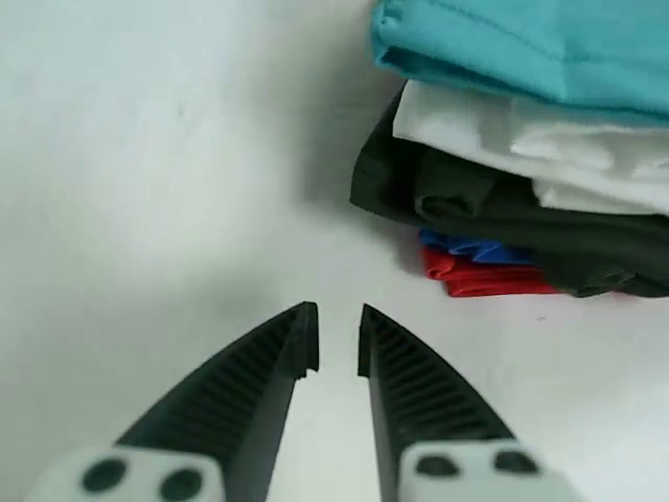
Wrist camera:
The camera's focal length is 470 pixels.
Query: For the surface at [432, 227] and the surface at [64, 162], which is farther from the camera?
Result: In terms of distance to the camera, between the surface at [432, 227] and the surface at [64, 162] the larger belongs to the surface at [64, 162].
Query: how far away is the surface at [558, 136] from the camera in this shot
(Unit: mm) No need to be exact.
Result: The scene depth at the surface at [558, 136] is 115 millimeters.
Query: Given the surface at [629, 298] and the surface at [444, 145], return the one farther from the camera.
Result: Seen from the camera, of the surface at [629, 298] and the surface at [444, 145] the further one is the surface at [629, 298].
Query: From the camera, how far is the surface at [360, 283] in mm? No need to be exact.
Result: The surface at [360, 283] is at a depth of 188 millimeters.
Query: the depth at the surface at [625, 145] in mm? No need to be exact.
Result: The distance from the camera to the surface at [625, 145] is 113 millimeters.
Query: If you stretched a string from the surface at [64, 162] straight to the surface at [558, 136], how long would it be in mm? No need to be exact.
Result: Measured point to point, the surface at [64, 162] and the surface at [558, 136] are 188 millimeters apart.
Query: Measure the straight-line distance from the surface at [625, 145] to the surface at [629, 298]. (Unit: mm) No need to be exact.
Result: The direct distance between the surface at [625, 145] and the surface at [629, 298] works out to 100 millimeters.
